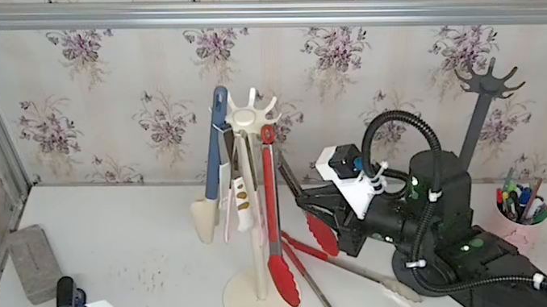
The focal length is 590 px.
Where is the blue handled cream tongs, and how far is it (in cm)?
(202, 215), 86.7 cm
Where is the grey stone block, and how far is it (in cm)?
(39, 271), 105.1 cm
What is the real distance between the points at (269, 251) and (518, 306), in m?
0.314
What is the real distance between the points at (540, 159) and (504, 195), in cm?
27.3
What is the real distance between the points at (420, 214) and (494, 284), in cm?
12.0
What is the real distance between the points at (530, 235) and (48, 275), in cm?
84.9
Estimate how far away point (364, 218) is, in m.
0.721
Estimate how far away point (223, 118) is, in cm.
75.0
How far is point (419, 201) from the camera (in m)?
0.658
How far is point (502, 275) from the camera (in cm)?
60.2
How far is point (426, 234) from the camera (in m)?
0.658
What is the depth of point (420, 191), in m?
0.657
